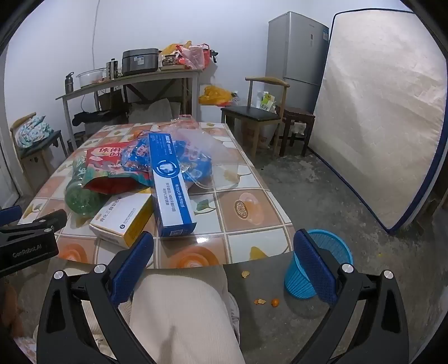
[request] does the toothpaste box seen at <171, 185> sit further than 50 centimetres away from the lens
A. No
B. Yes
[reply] A.
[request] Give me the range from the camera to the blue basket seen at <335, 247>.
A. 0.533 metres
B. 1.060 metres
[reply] A.
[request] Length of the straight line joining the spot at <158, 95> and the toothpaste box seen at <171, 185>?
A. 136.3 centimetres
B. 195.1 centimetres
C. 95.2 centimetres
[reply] B.
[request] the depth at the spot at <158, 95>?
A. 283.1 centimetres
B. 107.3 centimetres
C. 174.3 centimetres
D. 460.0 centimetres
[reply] C.
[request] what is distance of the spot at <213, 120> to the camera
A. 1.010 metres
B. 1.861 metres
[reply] B.
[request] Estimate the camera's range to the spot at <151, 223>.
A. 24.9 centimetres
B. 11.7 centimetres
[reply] A.
